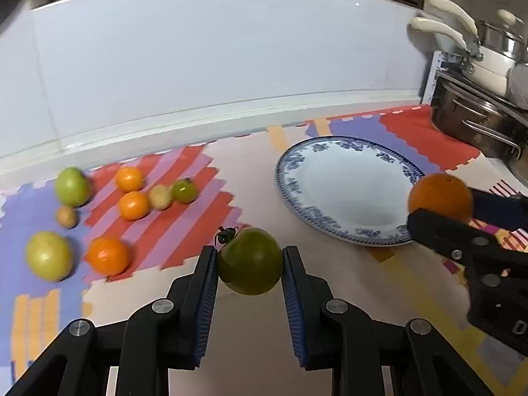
With image x growing to the right, if the target is the green fruit at 251,263 and the gripper is at the green apple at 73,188, is the error (target x minus gripper x) negative or positive?
A: negative
B: positive
B

If two balls were rolled at equal speed straight from the camera, one to the green fruit at 251,263 and one to the green apple, which object would be hit first, the green apple or the green fruit at 251,263?
A: the green fruit
B: the green apple
A

Is the horizontal gap from the green apple to the left edge bigger than half the image width?
A: yes
B: no
B

With a gradient filter shading the upper part of the frame, which of the green apple or the green fruit at 251,263 receives heavier shading?
A: the green fruit
B: the green apple
B

